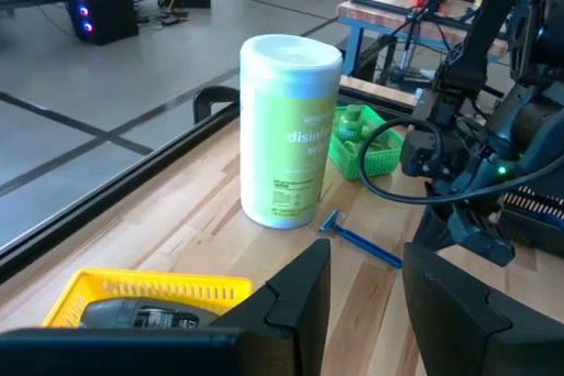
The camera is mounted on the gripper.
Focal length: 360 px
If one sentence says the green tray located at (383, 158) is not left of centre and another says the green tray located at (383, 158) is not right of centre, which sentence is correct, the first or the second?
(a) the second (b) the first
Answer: (b)
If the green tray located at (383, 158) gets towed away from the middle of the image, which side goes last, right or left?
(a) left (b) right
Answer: (a)
